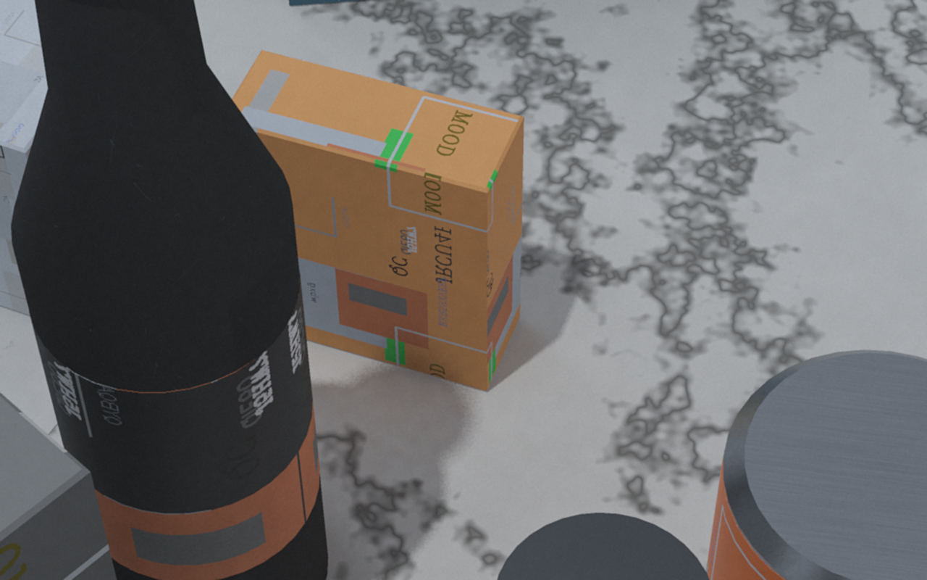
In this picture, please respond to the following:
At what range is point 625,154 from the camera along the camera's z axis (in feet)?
2.160

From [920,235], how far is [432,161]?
0.564ft

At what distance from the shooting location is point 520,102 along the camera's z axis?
67.3cm

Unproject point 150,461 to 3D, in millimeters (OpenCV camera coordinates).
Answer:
(-69, 38, 476)

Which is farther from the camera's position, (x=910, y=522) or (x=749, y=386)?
(x=749, y=386)

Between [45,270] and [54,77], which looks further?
[45,270]

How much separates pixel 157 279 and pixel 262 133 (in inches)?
4.84

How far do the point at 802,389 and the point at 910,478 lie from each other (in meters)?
0.030

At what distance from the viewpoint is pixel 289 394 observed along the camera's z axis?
0.485 m

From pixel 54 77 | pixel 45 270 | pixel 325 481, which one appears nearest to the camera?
pixel 54 77

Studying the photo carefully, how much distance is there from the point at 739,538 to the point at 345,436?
0.597ft

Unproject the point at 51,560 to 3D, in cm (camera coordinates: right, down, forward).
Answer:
(-6.2, 4.1, 32.4)

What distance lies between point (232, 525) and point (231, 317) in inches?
2.86

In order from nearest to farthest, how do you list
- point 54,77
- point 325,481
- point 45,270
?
point 54,77, point 45,270, point 325,481

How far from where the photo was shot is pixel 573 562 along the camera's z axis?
0.959 ft

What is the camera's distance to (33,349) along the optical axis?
611 mm

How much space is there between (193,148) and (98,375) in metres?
0.061

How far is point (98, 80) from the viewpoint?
0.407m

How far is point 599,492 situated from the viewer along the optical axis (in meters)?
0.578

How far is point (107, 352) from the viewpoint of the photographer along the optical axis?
17.64 inches

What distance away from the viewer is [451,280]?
1.864 feet

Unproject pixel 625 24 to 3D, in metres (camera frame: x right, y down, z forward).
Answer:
(0.052, -0.086, 0.696)

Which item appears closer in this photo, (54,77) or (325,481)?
(54,77)
